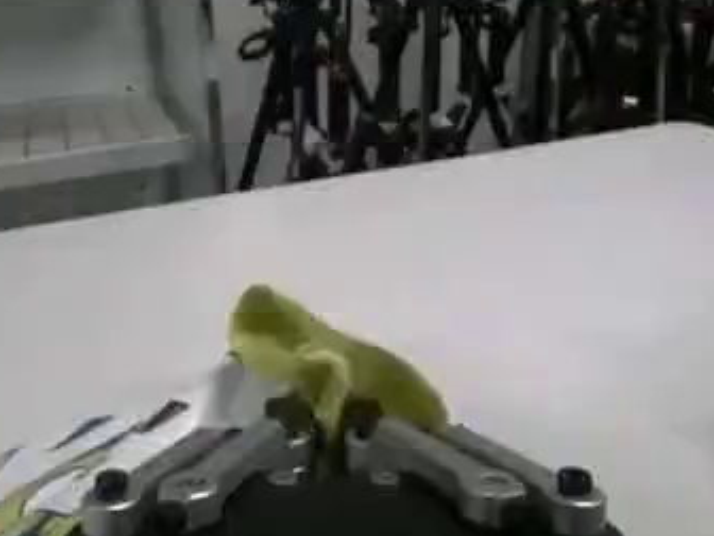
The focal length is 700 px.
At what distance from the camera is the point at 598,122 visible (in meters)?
1.401

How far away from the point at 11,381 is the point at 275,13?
1.018m

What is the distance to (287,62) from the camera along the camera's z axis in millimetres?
1279

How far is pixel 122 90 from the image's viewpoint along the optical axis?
4.280 ft

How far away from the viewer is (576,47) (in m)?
1.458

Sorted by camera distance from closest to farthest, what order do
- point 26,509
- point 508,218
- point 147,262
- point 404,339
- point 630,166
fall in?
point 26,509 < point 404,339 < point 147,262 < point 508,218 < point 630,166

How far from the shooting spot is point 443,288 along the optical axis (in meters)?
0.469

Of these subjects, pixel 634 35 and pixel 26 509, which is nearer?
pixel 26 509

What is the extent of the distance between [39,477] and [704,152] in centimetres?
67.9

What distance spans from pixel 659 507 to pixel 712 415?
2.99 inches

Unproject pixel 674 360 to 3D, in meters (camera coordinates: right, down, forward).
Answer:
(0.168, 0.049, 0.397)

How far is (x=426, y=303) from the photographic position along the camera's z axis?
1.480ft

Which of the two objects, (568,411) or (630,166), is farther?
(630,166)

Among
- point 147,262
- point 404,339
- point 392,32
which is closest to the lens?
point 404,339

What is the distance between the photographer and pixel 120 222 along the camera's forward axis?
57.7cm

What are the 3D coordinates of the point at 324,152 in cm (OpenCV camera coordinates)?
(-5.9, -19.8, 119.4)

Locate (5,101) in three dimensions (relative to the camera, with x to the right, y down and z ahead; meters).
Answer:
(-0.657, -0.311, 1.231)

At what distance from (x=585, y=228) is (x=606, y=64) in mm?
959

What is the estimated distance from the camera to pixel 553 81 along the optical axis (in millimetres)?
1394

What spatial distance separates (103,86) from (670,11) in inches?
45.91

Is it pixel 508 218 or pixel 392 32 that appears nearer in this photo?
pixel 508 218

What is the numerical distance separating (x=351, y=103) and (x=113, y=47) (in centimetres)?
48.9

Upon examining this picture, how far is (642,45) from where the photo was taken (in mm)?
1513
